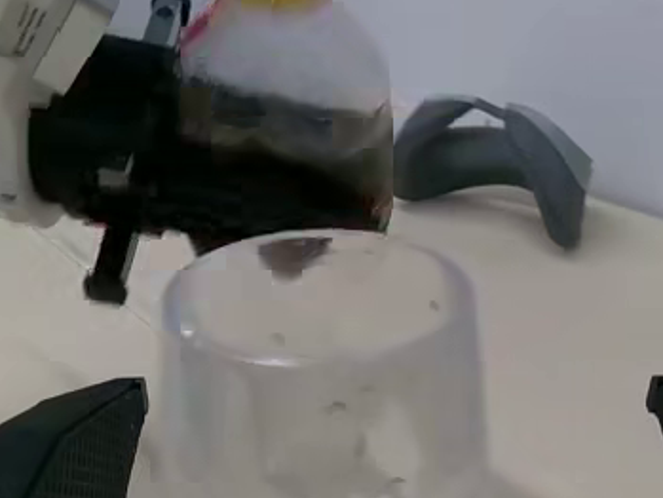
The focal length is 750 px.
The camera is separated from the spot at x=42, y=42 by 0.210 metres.
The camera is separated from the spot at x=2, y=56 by 0.214 metres.
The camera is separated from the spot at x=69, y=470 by 0.073 metres.
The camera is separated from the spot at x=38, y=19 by 0.202 metres.
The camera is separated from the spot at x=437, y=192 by 0.675 metres.
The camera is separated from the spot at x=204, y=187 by 0.237 metres.
